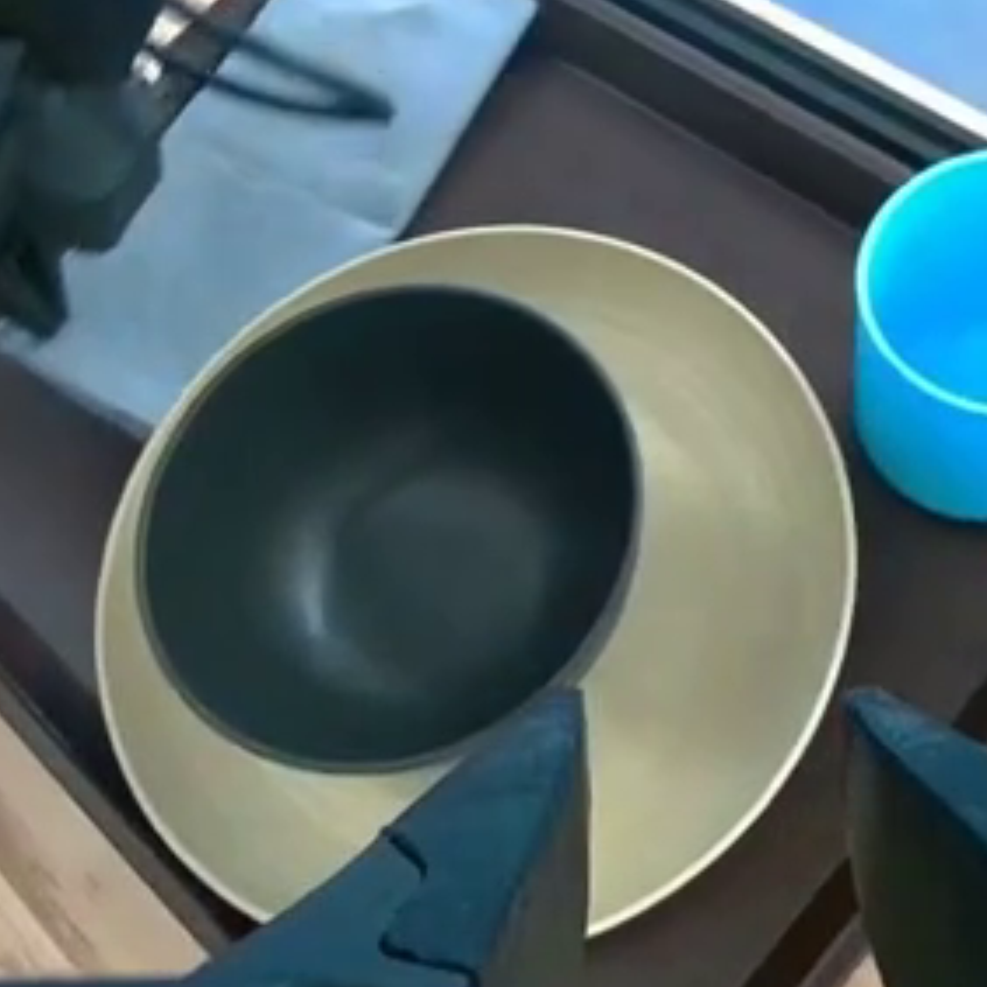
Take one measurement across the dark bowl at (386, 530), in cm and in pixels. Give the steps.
Actual size ~ 14.9 cm
Edges: (157, 658), (613, 397)
Apparent size = sqrt((613 - 157)**2 + (658 - 397)**2) = 525 px
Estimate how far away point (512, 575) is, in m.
0.372
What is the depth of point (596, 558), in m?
0.343
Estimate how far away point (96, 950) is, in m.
0.375
